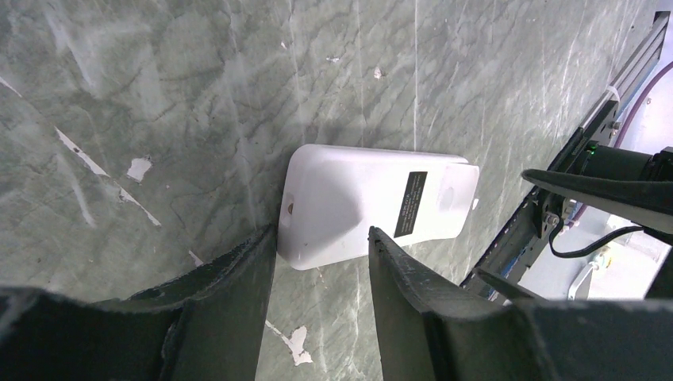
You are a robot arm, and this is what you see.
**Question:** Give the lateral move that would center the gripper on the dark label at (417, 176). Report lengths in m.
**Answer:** 0.048 m right

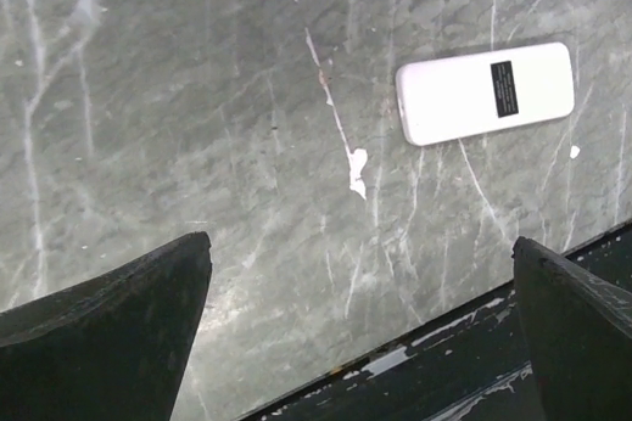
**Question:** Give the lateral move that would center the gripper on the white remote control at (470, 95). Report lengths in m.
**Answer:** 0.064 m right

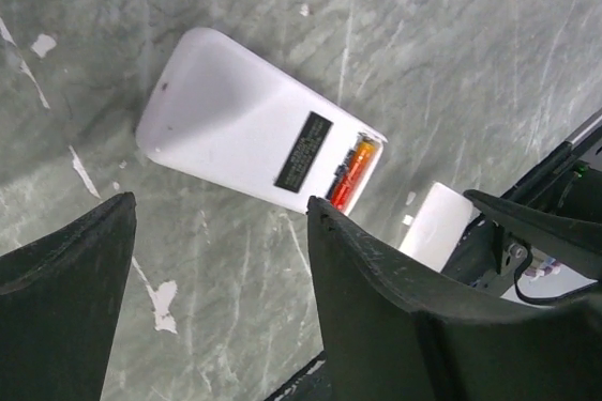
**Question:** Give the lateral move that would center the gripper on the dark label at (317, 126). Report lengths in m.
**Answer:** 0.041 m right

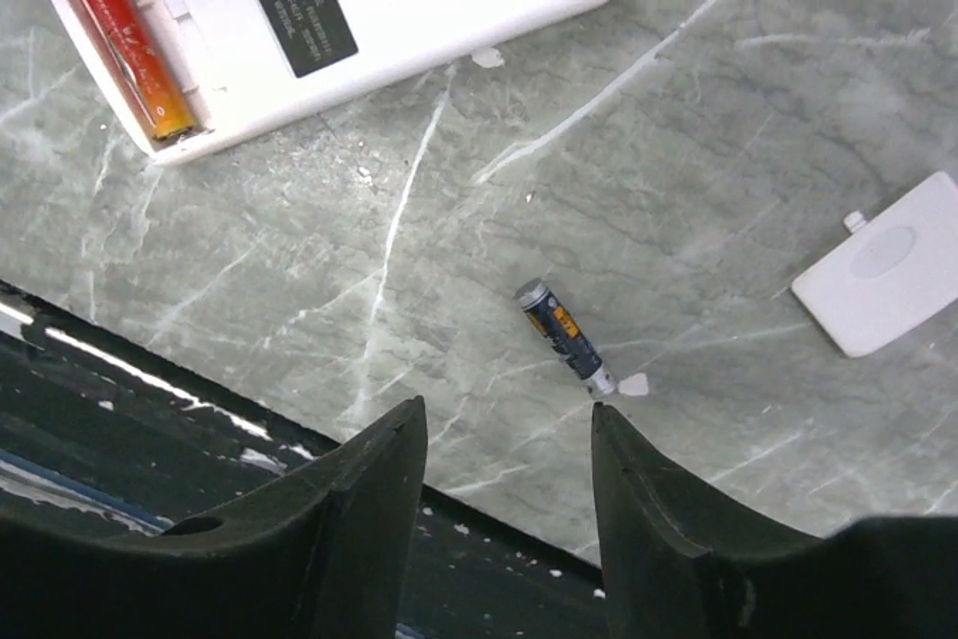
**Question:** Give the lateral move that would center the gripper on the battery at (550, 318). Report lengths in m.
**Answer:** 0.012 m right

